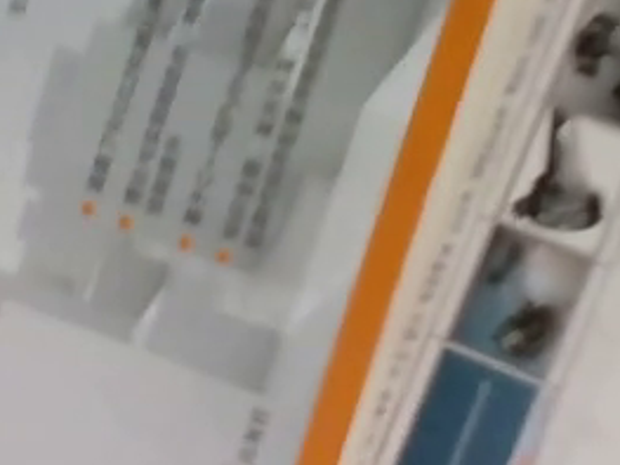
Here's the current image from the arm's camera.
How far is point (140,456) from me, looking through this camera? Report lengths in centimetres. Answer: 28.8 centimetres
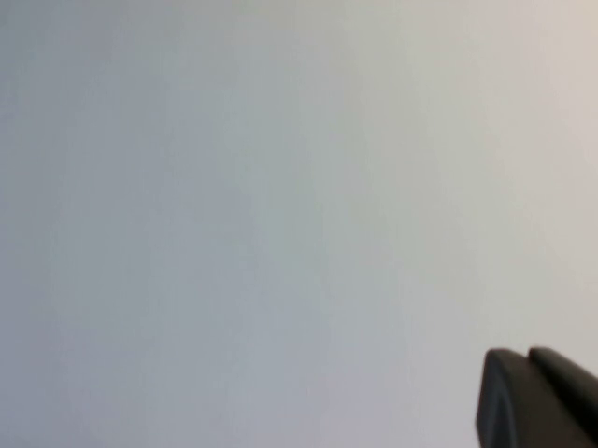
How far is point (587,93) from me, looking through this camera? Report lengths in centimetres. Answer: 42.0 centimetres
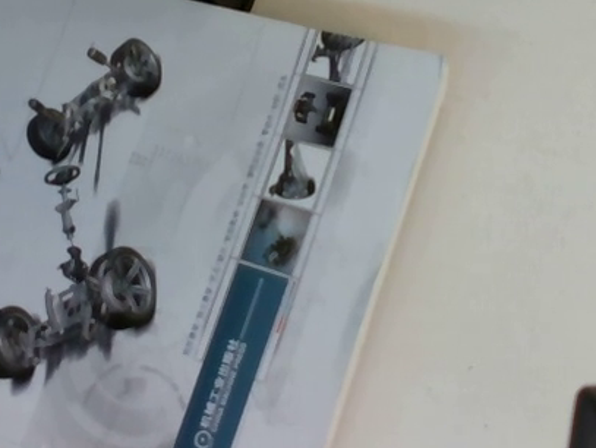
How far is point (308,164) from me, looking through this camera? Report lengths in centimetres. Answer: 34.4 centimetres
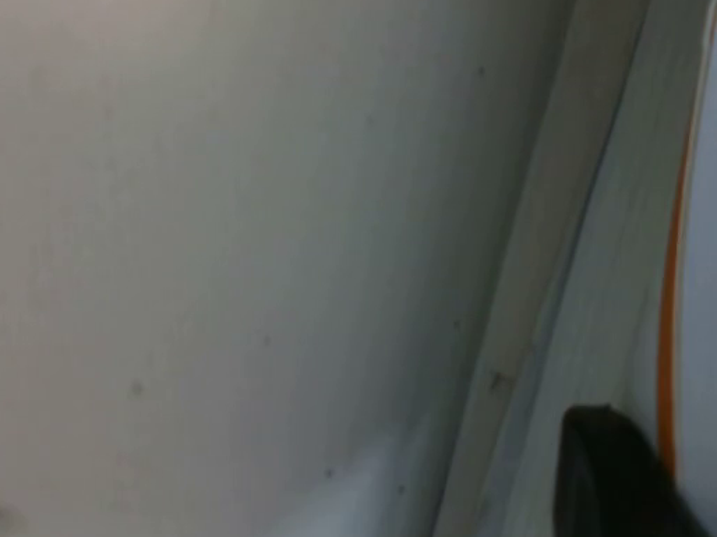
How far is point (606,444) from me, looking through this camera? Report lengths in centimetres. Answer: 10.0 centimetres
